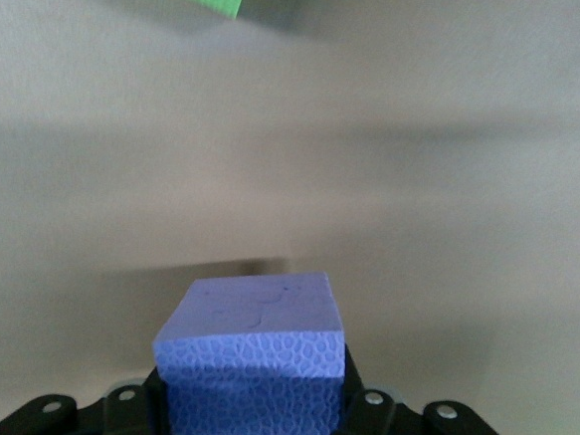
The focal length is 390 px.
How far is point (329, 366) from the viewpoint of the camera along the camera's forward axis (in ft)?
0.38

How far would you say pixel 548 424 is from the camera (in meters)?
0.29

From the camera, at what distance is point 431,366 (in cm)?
25.1

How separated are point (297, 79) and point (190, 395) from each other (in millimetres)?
140

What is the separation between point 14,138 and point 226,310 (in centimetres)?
12.4

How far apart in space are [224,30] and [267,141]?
0.05 meters

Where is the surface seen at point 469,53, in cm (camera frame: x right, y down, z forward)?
(8.8, -8.1, 19.1)

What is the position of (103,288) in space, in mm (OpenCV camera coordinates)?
(-96, 36, 195)

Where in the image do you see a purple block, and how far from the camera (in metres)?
[253,365], 0.116 metres

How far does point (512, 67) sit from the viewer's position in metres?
0.20

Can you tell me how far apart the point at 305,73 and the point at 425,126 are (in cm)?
6.8

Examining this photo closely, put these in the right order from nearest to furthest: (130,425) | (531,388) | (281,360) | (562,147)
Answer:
1. (130,425)
2. (281,360)
3. (562,147)
4. (531,388)

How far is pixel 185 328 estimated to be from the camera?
0.399 feet

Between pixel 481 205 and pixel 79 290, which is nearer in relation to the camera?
pixel 79 290

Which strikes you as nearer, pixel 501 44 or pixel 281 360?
pixel 281 360

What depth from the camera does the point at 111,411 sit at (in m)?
0.10

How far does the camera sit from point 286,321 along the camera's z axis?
123mm

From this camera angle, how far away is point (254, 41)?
0.17 meters
